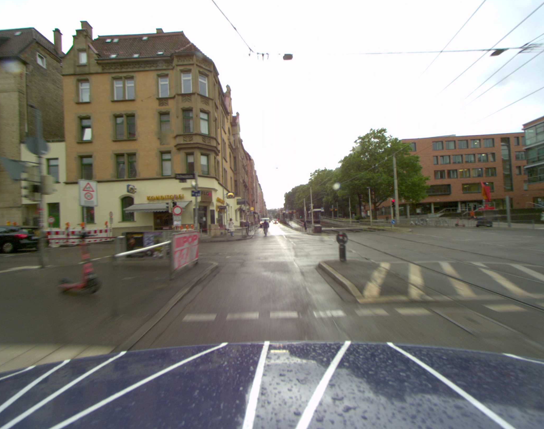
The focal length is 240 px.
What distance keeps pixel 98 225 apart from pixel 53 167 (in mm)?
6541

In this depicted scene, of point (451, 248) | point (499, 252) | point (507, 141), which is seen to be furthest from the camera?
point (507, 141)

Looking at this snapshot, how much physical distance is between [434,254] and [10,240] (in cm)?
2061

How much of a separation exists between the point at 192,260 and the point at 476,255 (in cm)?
1158

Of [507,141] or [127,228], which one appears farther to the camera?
[507,141]

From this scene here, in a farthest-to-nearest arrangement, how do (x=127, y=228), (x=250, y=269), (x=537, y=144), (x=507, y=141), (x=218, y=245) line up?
(x=507, y=141) → (x=537, y=144) → (x=127, y=228) → (x=218, y=245) → (x=250, y=269)

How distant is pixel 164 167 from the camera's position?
20.7m

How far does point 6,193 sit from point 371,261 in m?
29.2

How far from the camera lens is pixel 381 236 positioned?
21250 millimetres

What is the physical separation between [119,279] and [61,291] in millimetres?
1754

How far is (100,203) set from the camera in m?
20.2

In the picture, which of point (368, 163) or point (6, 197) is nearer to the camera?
point (6, 197)

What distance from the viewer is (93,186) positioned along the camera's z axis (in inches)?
725

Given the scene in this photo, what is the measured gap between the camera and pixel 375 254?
38.4ft

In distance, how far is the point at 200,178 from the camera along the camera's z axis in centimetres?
2012

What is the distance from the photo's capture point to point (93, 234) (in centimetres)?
1646

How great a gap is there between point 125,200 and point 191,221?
8.26 metres

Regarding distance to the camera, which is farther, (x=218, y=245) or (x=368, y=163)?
(x=368, y=163)

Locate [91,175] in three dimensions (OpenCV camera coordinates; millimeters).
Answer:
(-17265, -3693, 22547)

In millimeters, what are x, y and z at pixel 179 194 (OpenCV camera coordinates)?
(-7873, -1659, 20190)

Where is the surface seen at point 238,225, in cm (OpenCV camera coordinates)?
(-512, 164, 3551)

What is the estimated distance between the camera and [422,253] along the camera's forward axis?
11.2 metres

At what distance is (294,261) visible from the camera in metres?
10.6
